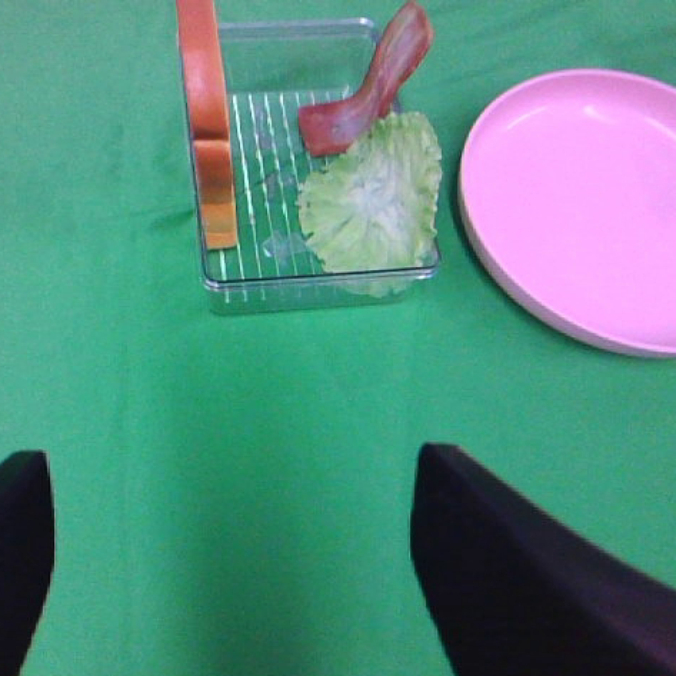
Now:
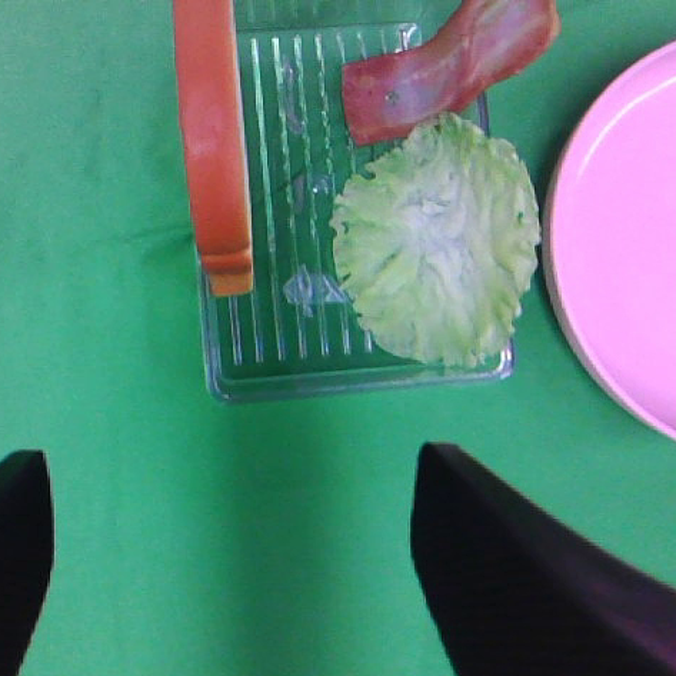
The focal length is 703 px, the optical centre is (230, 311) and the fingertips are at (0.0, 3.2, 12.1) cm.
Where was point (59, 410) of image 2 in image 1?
[78, 333]
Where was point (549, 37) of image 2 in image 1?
[428, 43]
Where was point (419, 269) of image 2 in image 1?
[367, 228]
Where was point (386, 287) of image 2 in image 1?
[343, 242]
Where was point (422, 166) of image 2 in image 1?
[361, 162]
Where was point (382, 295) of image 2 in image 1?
[340, 248]
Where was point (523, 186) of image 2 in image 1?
[426, 130]
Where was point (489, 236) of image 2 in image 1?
[411, 180]
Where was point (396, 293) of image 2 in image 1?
[351, 246]
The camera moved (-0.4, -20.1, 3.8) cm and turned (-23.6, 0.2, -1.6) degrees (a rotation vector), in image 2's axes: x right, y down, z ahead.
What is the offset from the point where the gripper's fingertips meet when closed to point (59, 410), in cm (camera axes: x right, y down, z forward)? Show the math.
In image 1: (78, 333)
Lens distortion: small
Without the rotation = (78, 333) rotated by (23.6, -0.2, 1.6) degrees = (67, 25)
Disparity in y = 25 - 410 = -385 px
Pixels from centre = 25 - 311 = -286 px
Depth = (focal length * move down - pixels from centre * move ahead) / disparity = (703 * (-20.1) - (-286) * 3.8) / (-385) = (-14130.3 - (-1086.8)) / (-385) = -13043.5 / (-385) = 33.9 cm
Right of the camera = (x - centre x) * depth / focal length = (59 - 230) * 33.9 / 703 = -8.2 cm
Down from the camera = (y - centre y) * depth / focal length = (410 - 311) * 33.9 / 703 = 4.8 cm
Offset = (right, down, depth) - fingertips = (-8.2, 4.8, 33.9) - (0.0, 3.2, 12.1) = (-8.2, 1.6, 21.8) cm
Is that point where the fingertips would close? no
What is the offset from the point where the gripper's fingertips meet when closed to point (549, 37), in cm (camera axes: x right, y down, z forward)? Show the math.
In image 1: (428, 43)
Lens distortion: small
Without the rotation = (428, 43) rotated by (23.6, -0.2, 1.6) degrees = (500, -370)
Disparity in y = -370 - 37 = -407 px
Pixels from centre = -370 - 311 = -681 px
Depth = (focal length * move down - pixels from centre * move ahead) / disparity = (703 * (-20.1) - (-681) * 3.8) / (-407) = (-14130.3 - (-2587.8)) / (-407) = -11542.5 / (-407) = 28.4 cm
Right of the camera: about 12.7 cm
Down from the camera: about -10.9 cm
Offset = (right, down, depth) - fingertips = (12.7, -10.9, 28.4) - (0.0, 3.2, 12.1) = (12.7, -14.1, 16.3) cm
Is that point where the fingertips would close? no
